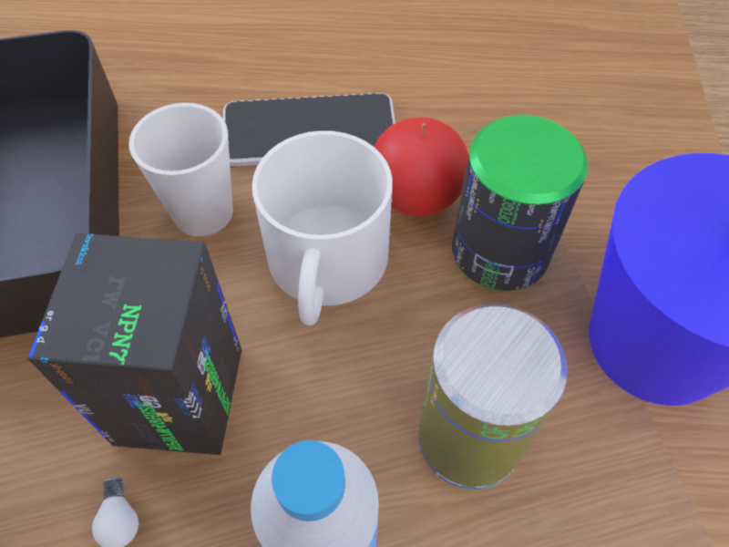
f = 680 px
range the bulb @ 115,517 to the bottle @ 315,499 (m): 0.174
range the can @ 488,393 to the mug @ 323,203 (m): 0.253
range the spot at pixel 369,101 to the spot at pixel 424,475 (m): 0.324
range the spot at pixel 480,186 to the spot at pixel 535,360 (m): 0.130
